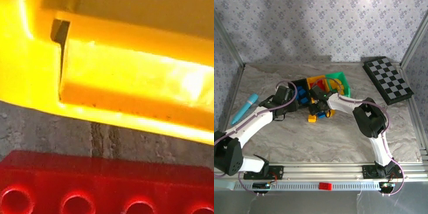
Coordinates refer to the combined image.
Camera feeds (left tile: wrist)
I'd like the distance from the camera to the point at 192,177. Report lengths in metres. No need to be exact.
0.10 metres
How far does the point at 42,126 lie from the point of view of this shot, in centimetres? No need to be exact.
11 centimetres
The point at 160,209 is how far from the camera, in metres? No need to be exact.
0.09 metres
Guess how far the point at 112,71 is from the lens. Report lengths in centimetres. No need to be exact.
6 centimetres
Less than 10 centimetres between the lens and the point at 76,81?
yep
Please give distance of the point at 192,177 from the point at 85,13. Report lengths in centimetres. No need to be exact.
6 centimetres
